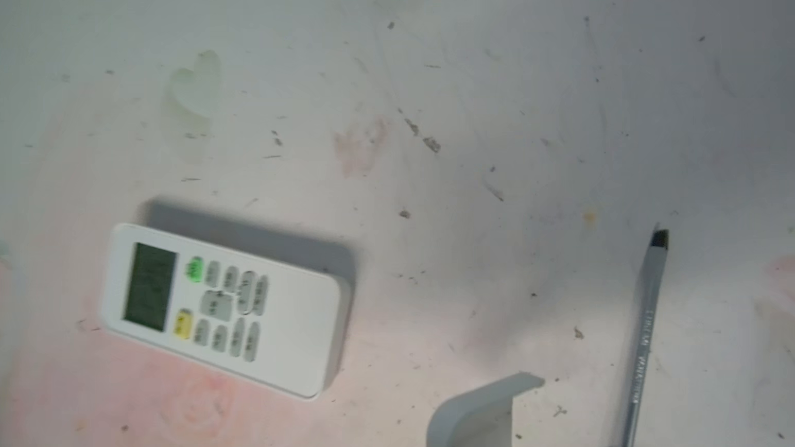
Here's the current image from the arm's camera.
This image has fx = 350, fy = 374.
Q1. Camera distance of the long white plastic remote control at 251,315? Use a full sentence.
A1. From the viewpoint of this photo, the long white plastic remote control at 251,315 is 162 millimeters away.

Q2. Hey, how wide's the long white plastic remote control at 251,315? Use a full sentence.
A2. The span of the long white plastic remote control at 251,315 from edge to edge is 54 millimeters.

